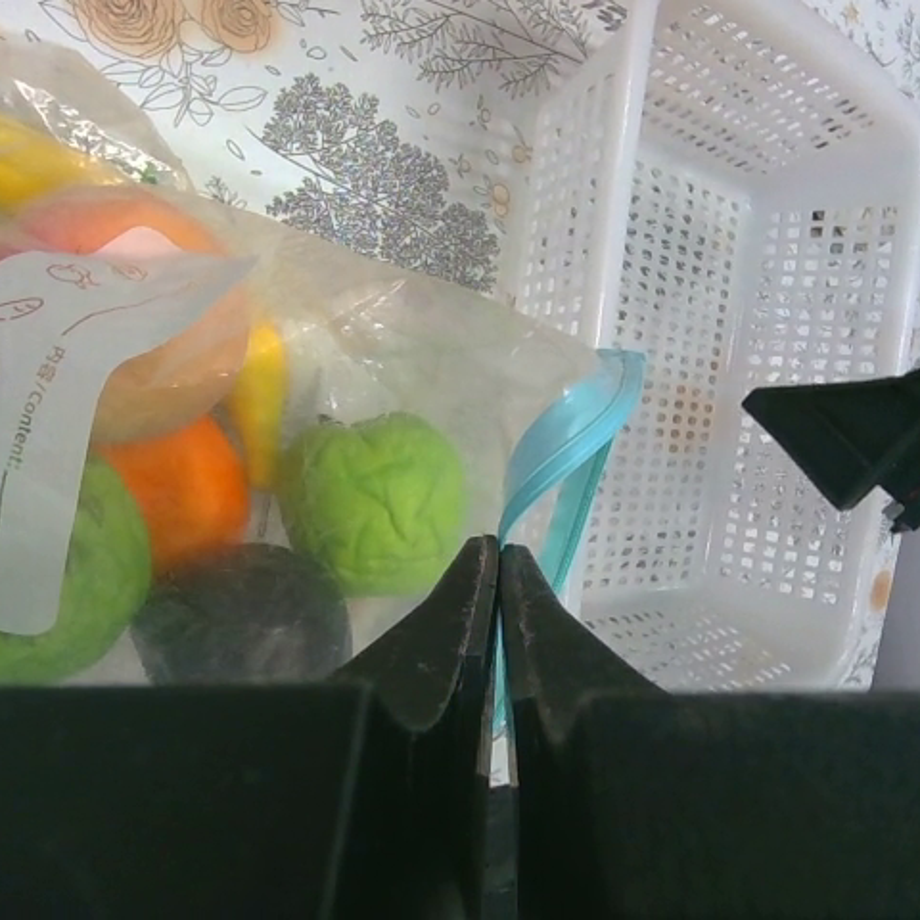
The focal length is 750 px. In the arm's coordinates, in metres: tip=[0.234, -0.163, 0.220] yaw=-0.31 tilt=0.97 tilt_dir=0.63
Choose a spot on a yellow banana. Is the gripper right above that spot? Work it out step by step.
Yellow banana: pixel (257, 432)
Where the gripper would land: (239, 477)
Error right in the image ≈ 0.009 m
Error up in the image ≈ 0.014 m
Image right, in the arm's axes = (cos(yaw), sin(yaw)) = (cos(-0.31), sin(-0.31)) = (0.952, -0.305)
Image up, in the arm's axes = (-sin(yaw), cos(yaw)) = (0.305, 0.952)
Move = error right · image right + error up · image up = 0.009 · (0.952, -0.305) + 0.014 · (0.305, 0.952) = (0.013, 0.011) m
Target = tip + move = (0.234, -0.163) + (0.013, 0.011) = (0.247, -0.152) m
Length of the move = √(0.013² + 0.011²) = 0.017 m
Lined up (within 0.02 m)? 0.017 < 0.02, so yes
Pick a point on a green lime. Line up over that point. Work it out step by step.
Green lime: pixel (108, 574)
Where the gripper would land: (239, 477)
Error right in the image ≈ -0.048 m
Error up in the image ≈ -0.017 m
Image right, in the arm's axes = (cos(yaw), sin(yaw)) = (cos(-0.31), sin(-0.31)) = (0.952, -0.305)
Image up, in the arm's axes = (-sin(yaw), cos(yaw)) = (0.305, 0.952)
Move = error right · image right + error up · image up = -0.048 · (0.952, -0.305) + (-0.017) · (0.305, 0.952) = (-0.051, -0.002) m
Target = tip + move = (0.234, -0.163) + (-0.051, -0.002) = (0.183, -0.165) m
Length of the move = √((-0.051)² + (-0.002)²) = 0.051 m
Lined up already (within 0.02 m)? 0.051 ≥ 0.02, so no
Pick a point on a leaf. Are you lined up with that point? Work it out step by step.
Leaf: pixel (244, 96)
Where the gripper would land: (239, 477)
Error right in the image ≈ 0.033 m
Error up in the image ≈ 0.144 m
Image right, in the arm's axes = (cos(yaw), sin(yaw)) = (cos(-0.31), sin(-0.31)) = (0.952, -0.305)
Image up, in the arm's axes = (-sin(yaw), cos(yaw)) = (0.305, 0.952)
Move = error right · image right + error up · image up = 0.033 · (0.952, -0.305) + 0.144 · (0.305, 0.952) = (0.075, 0.127) m
Target = tip + move = (0.234, -0.163) + (0.075, 0.127) = (0.309, -0.036) m
Length of the move = √(0.075² + 0.127²) = 0.147 m
Lined up (within 0.02 m)? 0.147 ≥ 0.02, so no
